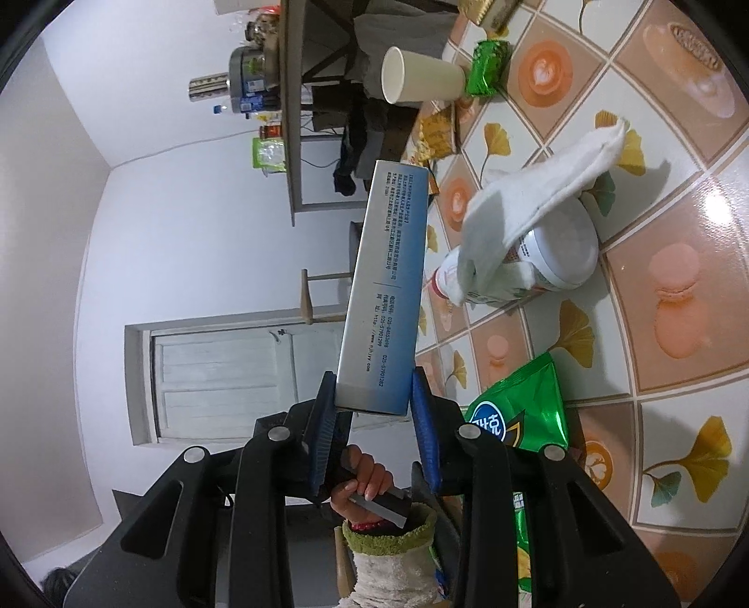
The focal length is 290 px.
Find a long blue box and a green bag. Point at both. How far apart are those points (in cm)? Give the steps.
Long blue box: at (389, 281), depth ≈ 12.3 cm
Green bag: at (520, 412), depth ≈ 20.1 cm
Gap across the image ≈ 14.9 cm
Depth gap = 20.1 - 12.3 = 7.8 cm
Distance = sqrt(gap across the image^2 + depth gap^2) = sqrt(14.9^2 + 7.8^2) = 16.8 cm
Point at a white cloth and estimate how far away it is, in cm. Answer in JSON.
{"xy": [539, 187], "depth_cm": 12.1}
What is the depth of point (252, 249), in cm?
179.6
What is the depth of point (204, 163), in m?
1.91
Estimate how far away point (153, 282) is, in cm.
162.6
